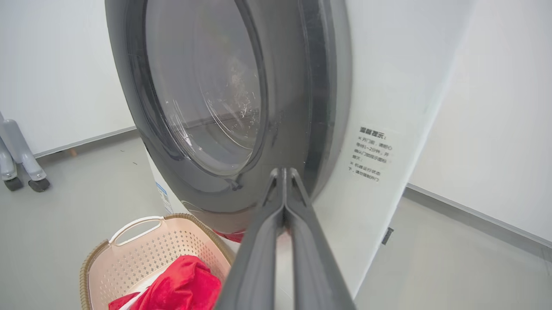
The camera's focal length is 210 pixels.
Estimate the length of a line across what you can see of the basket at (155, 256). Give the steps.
Actual size ≈ 25.5 cm
Edges: (80, 272), (223, 242)
Size in pixels = √((223 − 80)² + (272 − 242)²) = 146 px
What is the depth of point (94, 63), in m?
0.793
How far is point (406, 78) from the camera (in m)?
0.132
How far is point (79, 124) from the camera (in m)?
0.842
